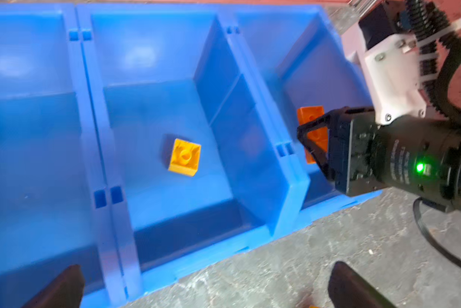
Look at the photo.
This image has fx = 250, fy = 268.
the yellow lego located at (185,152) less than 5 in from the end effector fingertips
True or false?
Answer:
false
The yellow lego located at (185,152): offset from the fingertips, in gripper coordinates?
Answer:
left: 0.8 in, down: 2.5 in, forward: 7.6 in
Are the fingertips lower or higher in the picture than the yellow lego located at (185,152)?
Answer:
lower
